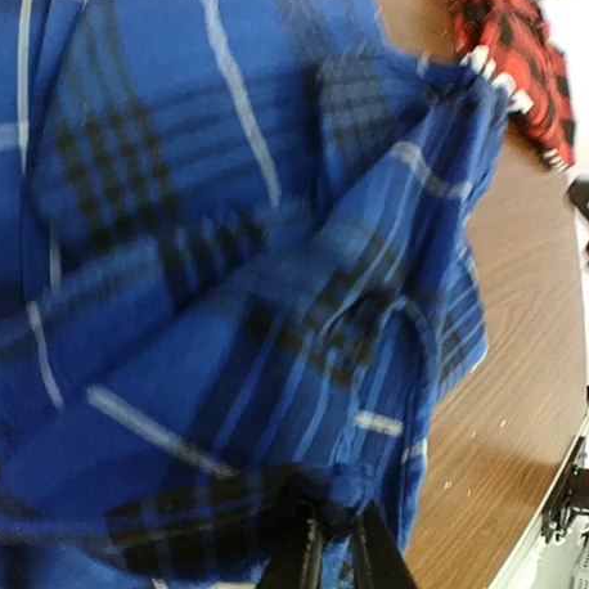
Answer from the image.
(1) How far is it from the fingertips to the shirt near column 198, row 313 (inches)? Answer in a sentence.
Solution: The shirt near column 198, row 313 sits 2.7 inches from the gripper's fingertips.
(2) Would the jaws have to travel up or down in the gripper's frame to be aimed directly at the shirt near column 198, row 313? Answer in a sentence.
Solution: For pointing at the shirt near column 198, row 313, the required vertical shift in the end effector's frame is up.
